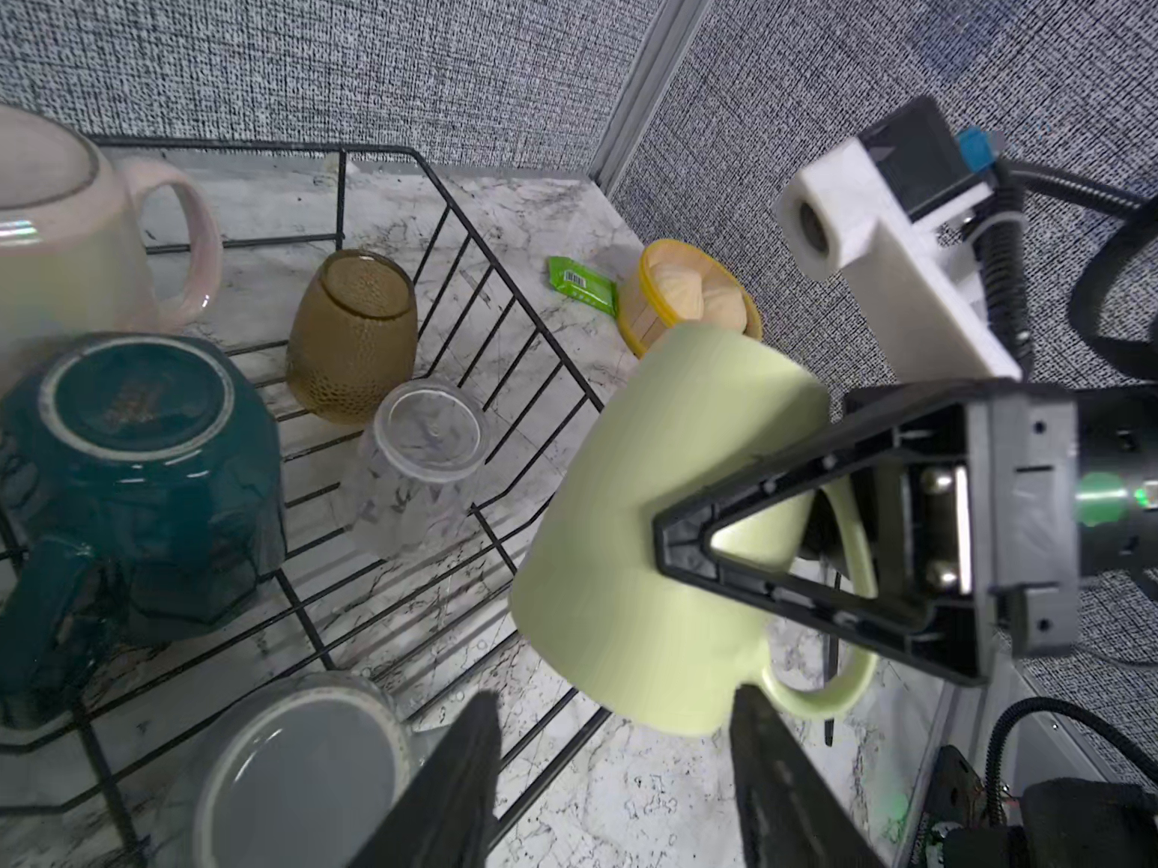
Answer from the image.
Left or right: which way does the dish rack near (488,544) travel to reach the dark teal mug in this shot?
left
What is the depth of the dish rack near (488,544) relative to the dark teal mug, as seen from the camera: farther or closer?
farther
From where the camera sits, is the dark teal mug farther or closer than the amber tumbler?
closer
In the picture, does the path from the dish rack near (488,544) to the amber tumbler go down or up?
up
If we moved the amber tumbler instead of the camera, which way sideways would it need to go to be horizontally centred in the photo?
right
